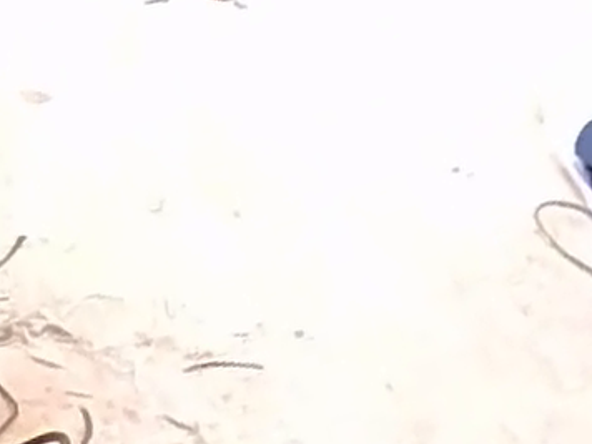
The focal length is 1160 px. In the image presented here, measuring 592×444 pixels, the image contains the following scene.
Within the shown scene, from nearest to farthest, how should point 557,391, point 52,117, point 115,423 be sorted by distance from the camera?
point 115,423
point 557,391
point 52,117

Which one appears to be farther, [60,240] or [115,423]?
[60,240]

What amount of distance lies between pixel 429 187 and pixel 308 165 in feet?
0.45

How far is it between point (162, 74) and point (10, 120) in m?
0.20

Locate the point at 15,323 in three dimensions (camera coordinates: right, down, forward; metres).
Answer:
(-0.269, 0.098, 1.093)

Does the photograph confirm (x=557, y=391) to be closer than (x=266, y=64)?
Yes

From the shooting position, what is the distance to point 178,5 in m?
1.52

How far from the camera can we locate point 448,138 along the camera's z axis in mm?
1404

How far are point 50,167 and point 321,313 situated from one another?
1.153 feet

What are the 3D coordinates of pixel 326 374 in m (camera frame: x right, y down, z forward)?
(0.027, 0.145, 1.119)

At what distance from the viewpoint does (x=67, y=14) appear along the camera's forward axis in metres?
1.49

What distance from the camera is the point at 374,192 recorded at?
133.5 cm

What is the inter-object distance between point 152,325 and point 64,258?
12.3 centimetres

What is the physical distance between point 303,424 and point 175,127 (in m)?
0.45

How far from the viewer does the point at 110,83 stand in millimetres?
1391

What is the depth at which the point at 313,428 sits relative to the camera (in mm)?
1068

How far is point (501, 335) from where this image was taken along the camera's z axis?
47.54 inches

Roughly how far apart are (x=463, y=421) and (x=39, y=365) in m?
0.39

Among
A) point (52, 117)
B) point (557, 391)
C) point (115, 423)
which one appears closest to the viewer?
point (115, 423)

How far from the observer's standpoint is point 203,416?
3.452ft

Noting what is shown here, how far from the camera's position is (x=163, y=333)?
111.8 centimetres

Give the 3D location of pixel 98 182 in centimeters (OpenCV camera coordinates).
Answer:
(-21.9, -4.4, 127.5)

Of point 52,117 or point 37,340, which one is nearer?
point 37,340
